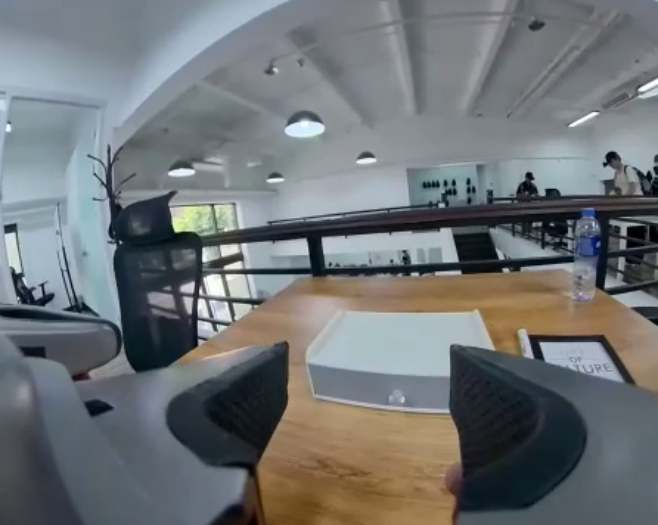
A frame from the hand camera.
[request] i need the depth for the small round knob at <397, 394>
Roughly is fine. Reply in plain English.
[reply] From where the picture was taken, the small round knob at <397, 394> is about 25 centimetres away.
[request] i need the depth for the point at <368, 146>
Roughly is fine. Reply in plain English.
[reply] From where the picture was taken, the point at <368, 146> is about 546 centimetres away.
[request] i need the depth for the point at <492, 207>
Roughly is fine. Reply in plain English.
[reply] From where the picture was taken, the point at <492, 207> is about 67 centimetres away.
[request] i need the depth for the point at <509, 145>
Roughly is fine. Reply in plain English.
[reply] From where the picture was taken, the point at <509, 145> is about 389 centimetres away.
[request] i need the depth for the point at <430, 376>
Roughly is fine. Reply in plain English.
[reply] From where the picture was taken, the point at <430, 376> is about 23 centimetres away.
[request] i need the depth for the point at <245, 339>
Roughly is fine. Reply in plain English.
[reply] From where the picture was taken, the point at <245, 339> is about 50 centimetres away.
